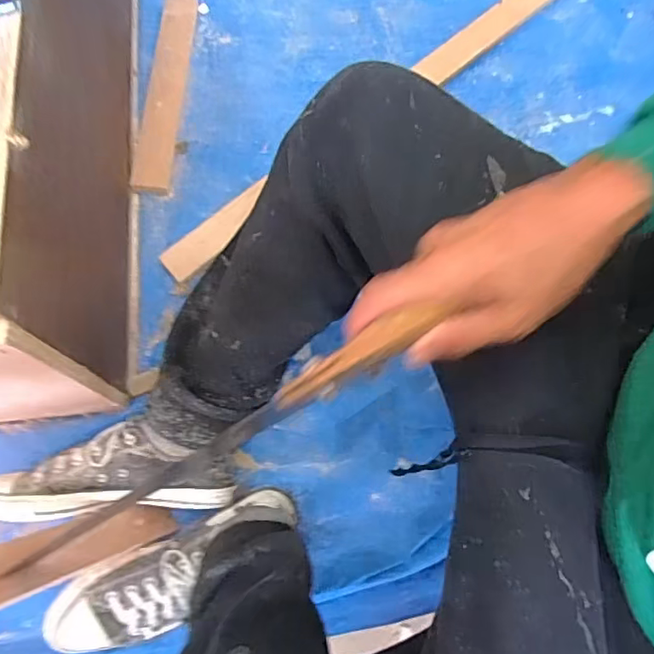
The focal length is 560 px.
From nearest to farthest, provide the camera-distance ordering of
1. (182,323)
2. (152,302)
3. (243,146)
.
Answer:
(182,323)
(152,302)
(243,146)

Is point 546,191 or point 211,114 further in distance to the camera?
point 211,114

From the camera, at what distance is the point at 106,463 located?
0.614m

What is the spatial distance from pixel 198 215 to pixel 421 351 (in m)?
0.562

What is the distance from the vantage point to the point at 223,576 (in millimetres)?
519

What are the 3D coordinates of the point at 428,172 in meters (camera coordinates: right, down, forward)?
(0.083, -0.128, 0.460)

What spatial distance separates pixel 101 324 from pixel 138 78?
1.359ft

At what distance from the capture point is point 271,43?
0.917 m

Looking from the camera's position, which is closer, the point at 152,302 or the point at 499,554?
the point at 499,554

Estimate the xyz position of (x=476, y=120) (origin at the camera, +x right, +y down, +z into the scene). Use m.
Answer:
(0.132, -0.184, 0.496)

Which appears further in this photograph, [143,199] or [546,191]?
[143,199]

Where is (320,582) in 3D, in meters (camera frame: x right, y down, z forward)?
(-0.008, 0.290, 0.635)

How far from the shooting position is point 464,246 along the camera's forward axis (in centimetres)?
32.1

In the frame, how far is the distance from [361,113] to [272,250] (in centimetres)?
15.5

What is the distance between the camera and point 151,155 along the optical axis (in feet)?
2.729

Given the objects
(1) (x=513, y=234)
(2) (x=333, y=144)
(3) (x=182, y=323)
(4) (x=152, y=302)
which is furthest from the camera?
(4) (x=152, y=302)

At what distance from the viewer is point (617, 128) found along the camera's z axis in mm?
883

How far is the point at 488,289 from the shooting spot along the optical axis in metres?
0.321

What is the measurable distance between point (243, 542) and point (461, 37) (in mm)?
826

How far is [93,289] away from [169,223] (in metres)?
0.147

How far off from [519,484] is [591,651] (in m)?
0.097

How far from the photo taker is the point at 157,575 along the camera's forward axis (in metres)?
0.581

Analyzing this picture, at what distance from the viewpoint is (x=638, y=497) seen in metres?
0.323
